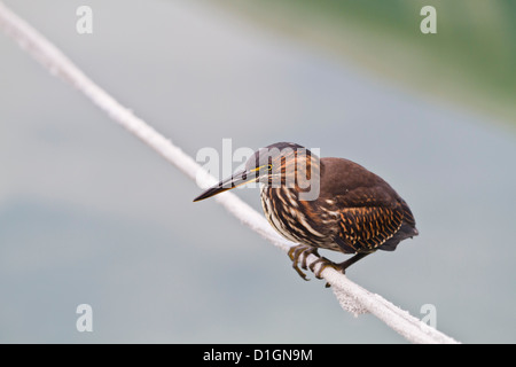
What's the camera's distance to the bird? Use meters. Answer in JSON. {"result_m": 0.945}
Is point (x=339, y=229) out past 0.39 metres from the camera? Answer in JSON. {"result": true}
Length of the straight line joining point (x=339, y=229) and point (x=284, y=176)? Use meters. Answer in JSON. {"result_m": 0.085}
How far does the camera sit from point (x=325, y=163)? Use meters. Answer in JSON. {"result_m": 0.943}
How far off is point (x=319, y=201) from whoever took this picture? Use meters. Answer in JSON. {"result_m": 0.945}
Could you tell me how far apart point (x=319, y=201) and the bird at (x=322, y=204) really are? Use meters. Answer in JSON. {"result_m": 0.005}
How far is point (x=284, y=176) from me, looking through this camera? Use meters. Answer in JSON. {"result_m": 0.923}
